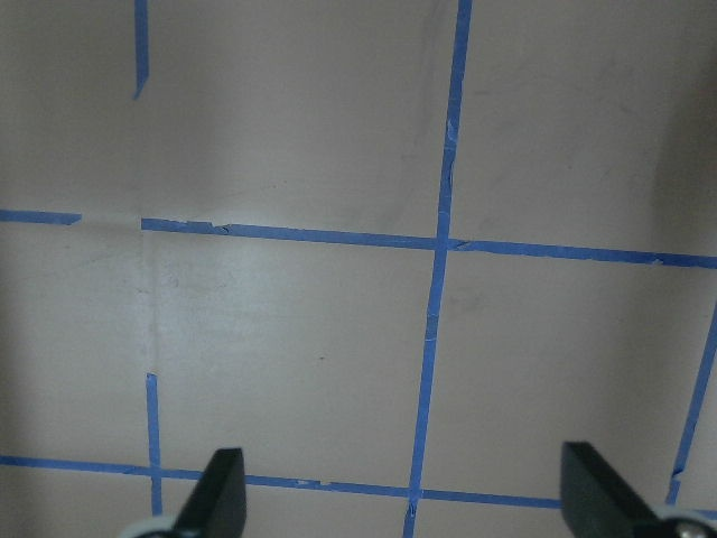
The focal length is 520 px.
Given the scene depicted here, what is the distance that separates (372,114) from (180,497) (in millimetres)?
395

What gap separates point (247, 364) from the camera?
18.14 inches

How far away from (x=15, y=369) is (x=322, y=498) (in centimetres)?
30.5

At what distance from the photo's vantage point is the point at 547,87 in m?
0.393

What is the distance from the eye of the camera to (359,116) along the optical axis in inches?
15.88

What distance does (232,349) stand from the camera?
1.500 ft

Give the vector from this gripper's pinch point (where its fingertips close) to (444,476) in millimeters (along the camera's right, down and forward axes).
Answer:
(65, 134, 321)

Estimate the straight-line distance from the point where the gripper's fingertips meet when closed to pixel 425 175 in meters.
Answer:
0.288

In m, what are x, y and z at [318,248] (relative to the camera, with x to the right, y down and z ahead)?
(-0.035, -0.017, 0.431)

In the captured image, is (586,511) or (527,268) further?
(527,268)

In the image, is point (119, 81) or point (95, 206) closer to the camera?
point (119, 81)

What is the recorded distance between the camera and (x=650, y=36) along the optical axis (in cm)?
38.1

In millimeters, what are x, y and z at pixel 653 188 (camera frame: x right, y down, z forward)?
(230, -63, 409)

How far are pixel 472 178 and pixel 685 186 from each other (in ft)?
0.546

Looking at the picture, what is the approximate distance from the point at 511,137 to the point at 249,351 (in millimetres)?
281

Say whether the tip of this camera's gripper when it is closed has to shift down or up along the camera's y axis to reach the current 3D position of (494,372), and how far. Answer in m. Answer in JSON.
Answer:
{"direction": "down", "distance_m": 0.033}

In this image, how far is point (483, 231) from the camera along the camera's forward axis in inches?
16.64

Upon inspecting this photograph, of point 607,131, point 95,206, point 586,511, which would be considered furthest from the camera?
point 95,206

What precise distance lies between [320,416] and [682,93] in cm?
39.3

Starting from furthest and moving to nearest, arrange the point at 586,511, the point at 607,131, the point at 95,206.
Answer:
the point at 95,206 → the point at 607,131 → the point at 586,511

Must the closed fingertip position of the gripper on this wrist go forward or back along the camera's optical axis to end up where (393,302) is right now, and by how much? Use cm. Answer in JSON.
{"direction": "forward", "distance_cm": 28.1}

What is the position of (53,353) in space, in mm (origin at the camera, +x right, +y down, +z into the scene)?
(-275, 76, 465)

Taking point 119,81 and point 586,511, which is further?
point 119,81

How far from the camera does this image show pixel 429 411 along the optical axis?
465 millimetres

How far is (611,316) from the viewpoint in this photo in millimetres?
437

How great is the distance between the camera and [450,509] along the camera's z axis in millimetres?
490

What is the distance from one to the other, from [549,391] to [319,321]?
0.689 ft
